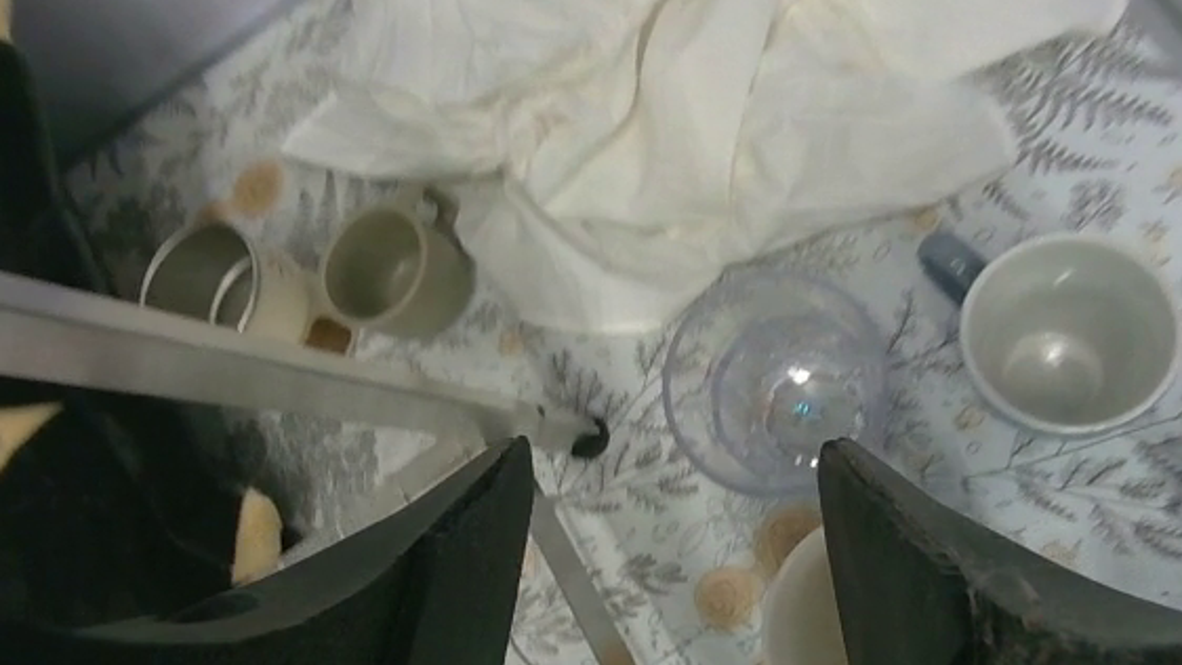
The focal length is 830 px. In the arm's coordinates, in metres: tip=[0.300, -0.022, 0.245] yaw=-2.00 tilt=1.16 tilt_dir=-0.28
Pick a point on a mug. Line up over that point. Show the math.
Mug: pixel (1073, 323)
Spot straight below the gripper: (859, 523)
Offset right in the picture ≈ 0.092 m
Offset up in the picture ≈ 0.072 m
Picture right, in the arm's axes = (cos(yaw), sin(yaw)) = (cos(-2.00), sin(-2.00)) = (-0.416, -0.909)
Picture up, in the arm's axes = (-sin(yaw), cos(yaw)) = (0.909, -0.416)
Move = offset right × picture right + offset up × picture up = 0.092 × (-0.416, -0.909) + 0.072 × (0.909, -0.416) = (0.027, -0.114) m
New position = tip + move = (0.300, -0.022) + (0.027, -0.114) = (0.327, -0.136) m
Distance to move = √(0.027² + (-0.114)²) = 0.117 m
Already lined up (within 0.02 m)? 0.117 ≥ 0.02, so no
